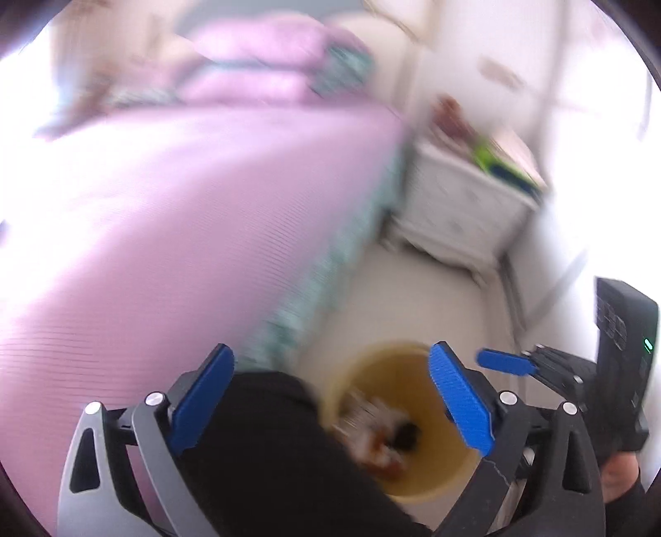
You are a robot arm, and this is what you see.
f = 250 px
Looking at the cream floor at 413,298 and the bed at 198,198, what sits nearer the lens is the bed.
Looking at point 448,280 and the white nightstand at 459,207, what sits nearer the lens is the white nightstand at 459,207.
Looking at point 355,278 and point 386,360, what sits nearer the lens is point 386,360.
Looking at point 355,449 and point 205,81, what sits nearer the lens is point 355,449.
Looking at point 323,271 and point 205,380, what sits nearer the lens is point 205,380.
